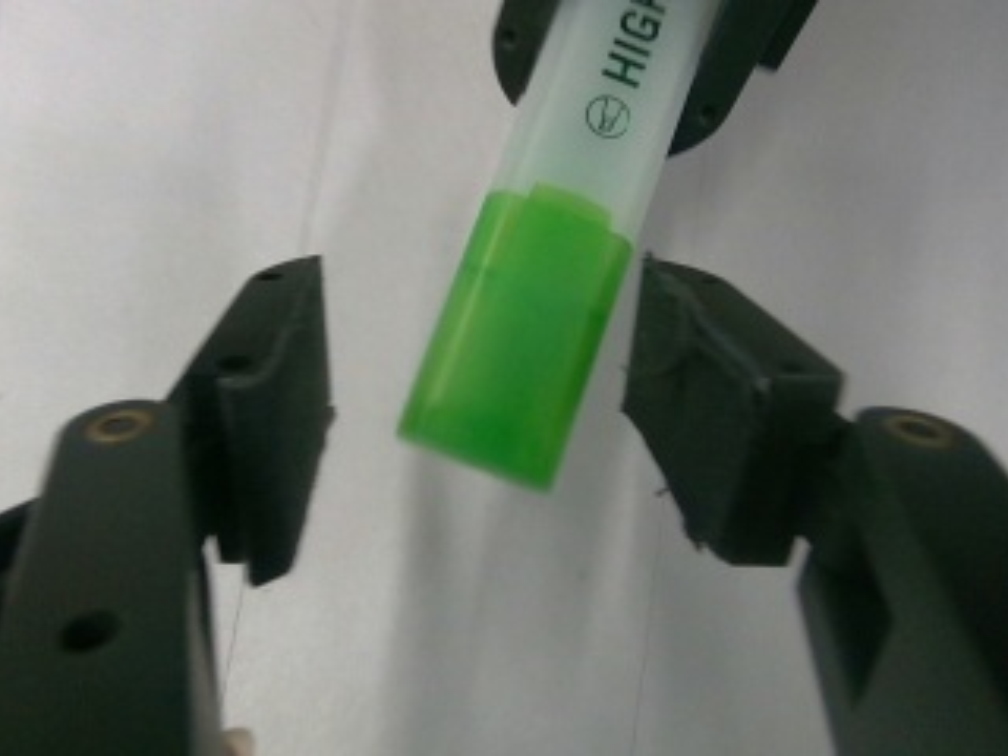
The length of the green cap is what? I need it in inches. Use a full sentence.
End to end, the green cap spans about 1.6 inches.
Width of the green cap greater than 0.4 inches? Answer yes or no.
Yes
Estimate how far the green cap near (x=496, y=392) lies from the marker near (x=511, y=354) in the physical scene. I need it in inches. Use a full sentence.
The Euclidean distance from the marker near (x=511, y=354) to the green cap near (x=496, y=392) measures 0.2 inches.
